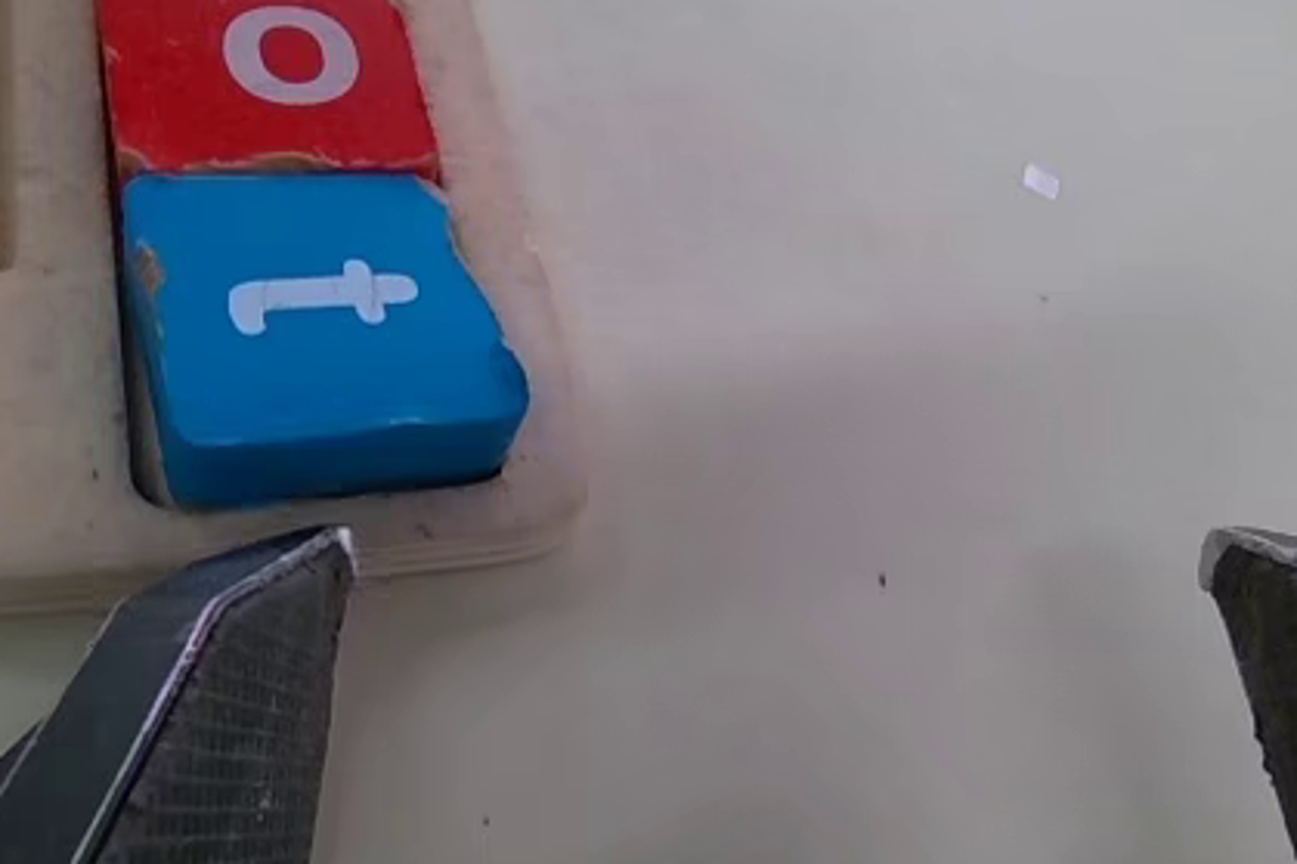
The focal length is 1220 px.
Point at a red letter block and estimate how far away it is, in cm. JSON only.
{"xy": [249, 66], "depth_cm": 11.9}
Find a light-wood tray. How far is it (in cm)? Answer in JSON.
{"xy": [20, 512], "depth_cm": 9.7}
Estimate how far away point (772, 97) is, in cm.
15.7
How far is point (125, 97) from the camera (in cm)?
11.3
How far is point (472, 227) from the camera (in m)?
0.124
